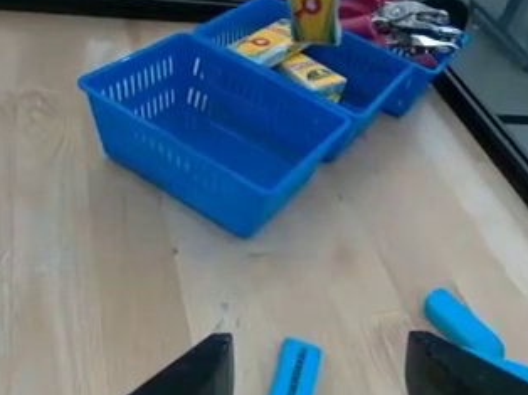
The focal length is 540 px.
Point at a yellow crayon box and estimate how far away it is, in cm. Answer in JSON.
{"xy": [300, 66], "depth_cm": 43.7}
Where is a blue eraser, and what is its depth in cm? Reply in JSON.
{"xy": [300, 355], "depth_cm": 30.1}
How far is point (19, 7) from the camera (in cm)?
49.5
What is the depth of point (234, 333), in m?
0.313
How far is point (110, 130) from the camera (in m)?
0.361
